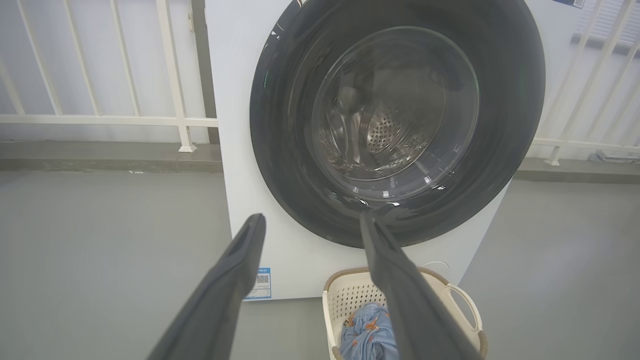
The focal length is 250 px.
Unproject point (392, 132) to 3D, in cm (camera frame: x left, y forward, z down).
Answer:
(-14.1, 48.9, -12.1)

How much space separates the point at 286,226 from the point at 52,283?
68.2cm

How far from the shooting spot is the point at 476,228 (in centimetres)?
58.8

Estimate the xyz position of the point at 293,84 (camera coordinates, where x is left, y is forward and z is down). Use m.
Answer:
(0.043, 0.364, -0.162)

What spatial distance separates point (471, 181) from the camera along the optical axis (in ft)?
1.561

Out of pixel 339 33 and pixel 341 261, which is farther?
pixel 341 261

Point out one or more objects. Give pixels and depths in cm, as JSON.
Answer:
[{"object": "basket", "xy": [452, 290], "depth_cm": 54.4}, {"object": "door", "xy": [395, 110], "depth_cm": 46.4}]

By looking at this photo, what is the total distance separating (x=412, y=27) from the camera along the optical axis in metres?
0.353

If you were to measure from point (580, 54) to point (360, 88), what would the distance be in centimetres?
176.5

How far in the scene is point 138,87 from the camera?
1.149 m

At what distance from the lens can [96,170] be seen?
3.828 feet

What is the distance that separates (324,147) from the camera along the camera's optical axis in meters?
0.459

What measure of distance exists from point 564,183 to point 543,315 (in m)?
1.266

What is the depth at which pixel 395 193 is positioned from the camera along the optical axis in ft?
1.725

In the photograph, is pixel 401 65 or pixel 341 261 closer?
pixel 401 65

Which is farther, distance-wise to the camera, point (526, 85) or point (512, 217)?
point (512, 217)

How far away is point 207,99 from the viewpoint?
1213 mm

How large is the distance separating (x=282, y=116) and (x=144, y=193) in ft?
3.191
